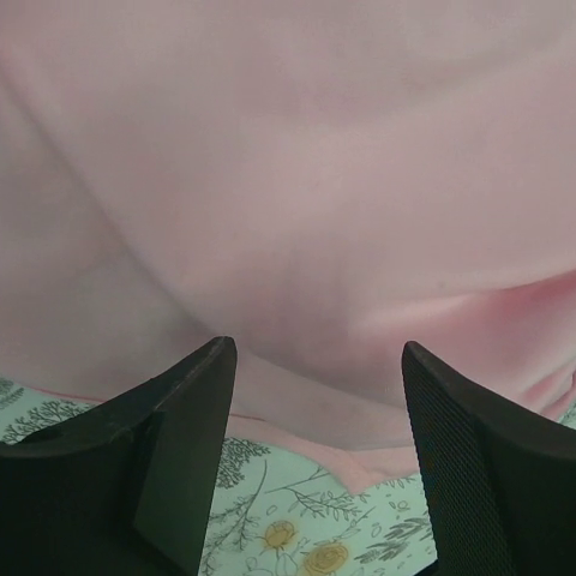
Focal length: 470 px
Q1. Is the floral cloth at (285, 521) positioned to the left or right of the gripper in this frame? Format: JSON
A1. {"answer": "left"}

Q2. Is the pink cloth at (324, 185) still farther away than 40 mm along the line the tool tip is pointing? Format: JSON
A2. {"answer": true}

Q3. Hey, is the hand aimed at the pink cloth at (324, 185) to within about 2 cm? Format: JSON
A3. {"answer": true}

